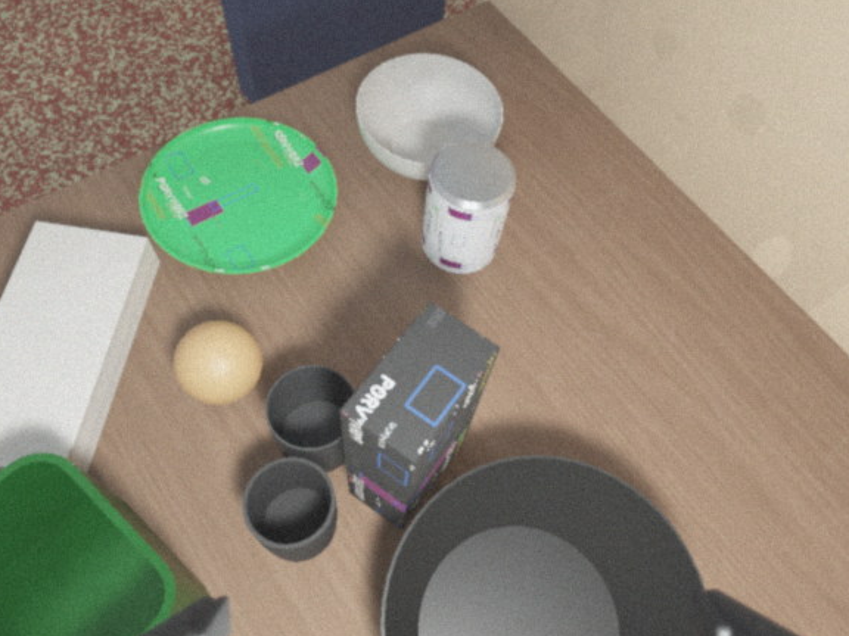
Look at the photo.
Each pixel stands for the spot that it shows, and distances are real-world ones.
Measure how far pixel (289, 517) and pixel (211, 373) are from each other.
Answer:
13 cm
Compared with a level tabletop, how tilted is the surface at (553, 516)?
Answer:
68°
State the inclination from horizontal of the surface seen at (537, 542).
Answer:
0°
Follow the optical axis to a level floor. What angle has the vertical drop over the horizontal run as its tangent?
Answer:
62°
